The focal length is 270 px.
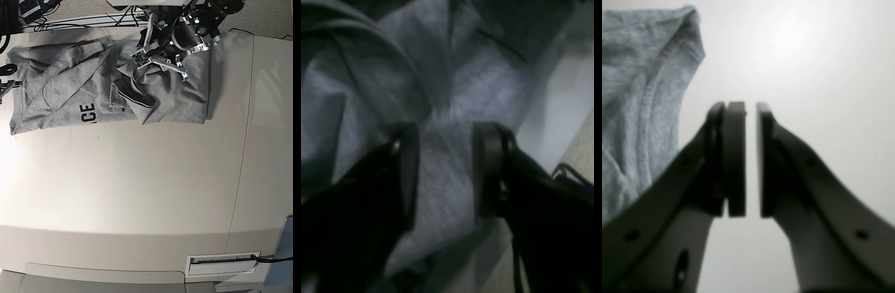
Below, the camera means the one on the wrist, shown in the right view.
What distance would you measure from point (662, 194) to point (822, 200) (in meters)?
0.04

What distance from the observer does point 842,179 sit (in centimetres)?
26.3

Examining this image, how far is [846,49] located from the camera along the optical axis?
0.27 metres

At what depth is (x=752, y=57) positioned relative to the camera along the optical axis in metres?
0.22

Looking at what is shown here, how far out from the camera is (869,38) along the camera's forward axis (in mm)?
278

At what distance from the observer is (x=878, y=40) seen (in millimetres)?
285

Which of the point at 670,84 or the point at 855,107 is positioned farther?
the point at 855,107

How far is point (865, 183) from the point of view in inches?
10.93

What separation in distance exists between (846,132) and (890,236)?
220 millimetres

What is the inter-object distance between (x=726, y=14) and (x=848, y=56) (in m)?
0.13

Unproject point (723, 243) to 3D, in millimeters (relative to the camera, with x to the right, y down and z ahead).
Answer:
(-20, 76, 212)

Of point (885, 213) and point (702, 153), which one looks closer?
point (702, 153)

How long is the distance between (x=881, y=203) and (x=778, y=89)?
6.69 inches

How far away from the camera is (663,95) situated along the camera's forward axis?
0.19 m

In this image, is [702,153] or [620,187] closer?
[702,153]

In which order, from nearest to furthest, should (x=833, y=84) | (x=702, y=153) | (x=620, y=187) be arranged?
(x=702, y=153) → (x=620, y=187) → (x=833, y=84)

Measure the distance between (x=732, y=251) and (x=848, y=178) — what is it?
0.439 ft

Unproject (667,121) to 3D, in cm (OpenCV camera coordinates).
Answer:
(-5.7, -1.8, 18.8)

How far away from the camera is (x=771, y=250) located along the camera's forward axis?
0.23 meters

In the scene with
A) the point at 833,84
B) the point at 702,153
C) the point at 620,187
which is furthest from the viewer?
the point at 833,84

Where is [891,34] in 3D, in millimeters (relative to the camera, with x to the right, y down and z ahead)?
(160, -125, 294)

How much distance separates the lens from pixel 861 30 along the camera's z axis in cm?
27.3

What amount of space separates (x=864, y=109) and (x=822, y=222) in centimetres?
24.3
